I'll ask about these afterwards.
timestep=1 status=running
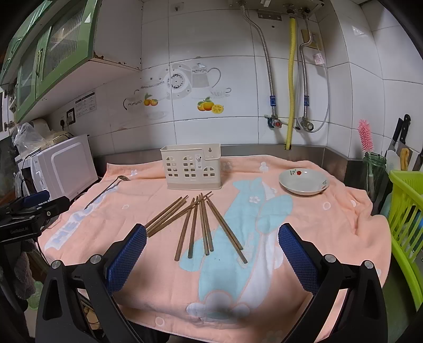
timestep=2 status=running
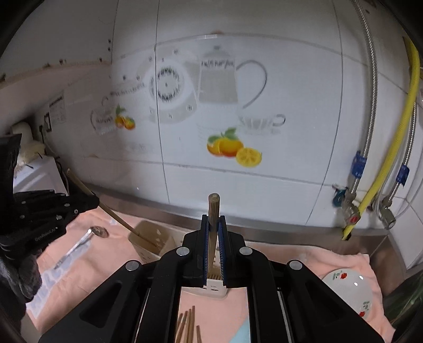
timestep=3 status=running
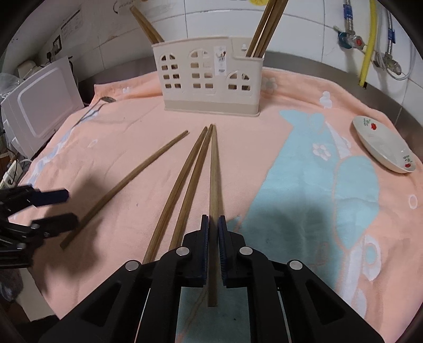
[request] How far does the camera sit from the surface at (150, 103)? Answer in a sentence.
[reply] Along the camera's viewing axis, the surface at (150, 103) is 34.1 centimetres out.
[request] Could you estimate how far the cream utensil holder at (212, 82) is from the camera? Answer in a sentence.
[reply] From the lens, the cream utensil holder at (212, 82) is about 23.7 centimetres away.
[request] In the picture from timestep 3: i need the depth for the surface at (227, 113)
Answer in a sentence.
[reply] Relative to the camera, the surface at (227, 113) sits at a depth of 27.5 centimetres.
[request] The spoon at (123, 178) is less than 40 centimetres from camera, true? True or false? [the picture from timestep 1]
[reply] False
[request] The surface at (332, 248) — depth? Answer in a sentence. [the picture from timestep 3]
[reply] The camera's distance to the surface at (332, 248) comes out to 11.0 centimetres.
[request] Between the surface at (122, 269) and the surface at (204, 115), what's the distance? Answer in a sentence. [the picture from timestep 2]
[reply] As the crow flies, the surface at (122, 269) to the surface at (204, 115) is 25.8 centimetres.
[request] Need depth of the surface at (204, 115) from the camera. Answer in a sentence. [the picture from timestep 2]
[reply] By my estimate, the surface at (204, 115) is 26.6 centimetres from the camera.
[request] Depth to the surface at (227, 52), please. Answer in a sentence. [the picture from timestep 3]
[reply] The surface at (227, 52) sits 19.0 centimetres from the camera.
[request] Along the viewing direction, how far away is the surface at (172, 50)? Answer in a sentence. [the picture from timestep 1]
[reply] The surface at (172, 50) is at a depth of 48.3 centimetres.
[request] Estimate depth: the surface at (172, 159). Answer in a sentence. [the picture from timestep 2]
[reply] The surface at (172, 159) lies at roughly 32.8 centimetres from the camera.
